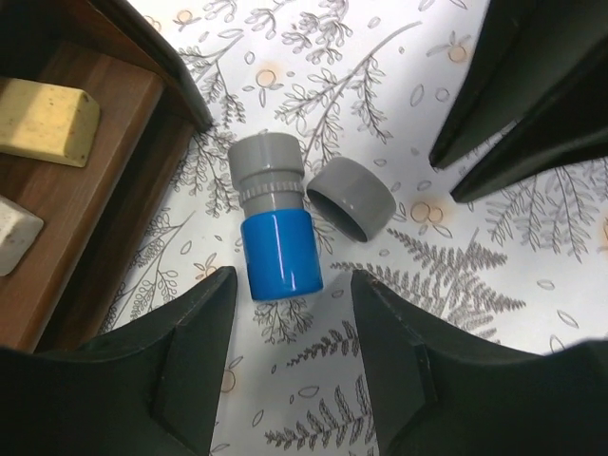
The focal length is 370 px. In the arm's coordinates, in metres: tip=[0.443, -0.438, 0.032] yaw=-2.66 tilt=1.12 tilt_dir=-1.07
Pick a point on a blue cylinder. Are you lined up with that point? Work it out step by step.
Blue cylinder: pixel (281, 256)
Going straight down, the gripper lands at: (293, 276)
Error right in the picture ≈ -0.003 m
Error up in the picture ≈ 0.004 m
Picture right, in the arm's axes = (cos(yaw), sin(yaw)) = (cos(-2.66), sin(-2.66)) = (-0.886, -0.463)
Picture up, in the arm's axes = (-sin(yaw), cos(yaw)) = (0.463, -0.886)
Move = error right · picture right + error up · picture up = -0.003 · (-0.886, -0.463) + 0.004 · (0.463, -0.886) = (0.005, -0.002) m
New position = tip + move = (0.443, -0.438) + (0.005, -0.002) = (0.448, -0.440) m
Distance to move = √(0.005² + (-0.002)²) = 0.005 m
Lined up (within 0.02 m)? 0.005 < 0.02, so yes
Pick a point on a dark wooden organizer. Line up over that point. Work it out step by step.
Dark wooden organizer: pixel (96, 47)
Going straight down, the gripper lands at: (293, 276)
Error right in the picture ≈ -0.066 m
Error up in the picture ≈ 0.073 m
Picture right, in the arm's axes = (cos(yaw), sin(yaw)) = (cos(-2.66), sin(-2.66)) = (-0.886, -0.463)
Picture up, in the arm's axes = (-sin(yaw), cos(yaw)) = (0.463, -0.886)
Move = error right · picture right + error up · picture up = -0.066 · (-0.886, -0.463) + 0.073 · (0.463, -0.886) = (0.092, -0.034) m
New position = tip + move = (0.443, -0.438) + (0.092, -0.034) = (0.535, -0.472) m
Distance to move = √(0.092² + (-0.034)²) = 0.098 m
Lined up before the move (within 0.02 m)? 0.098 ≥ 0.02, so no
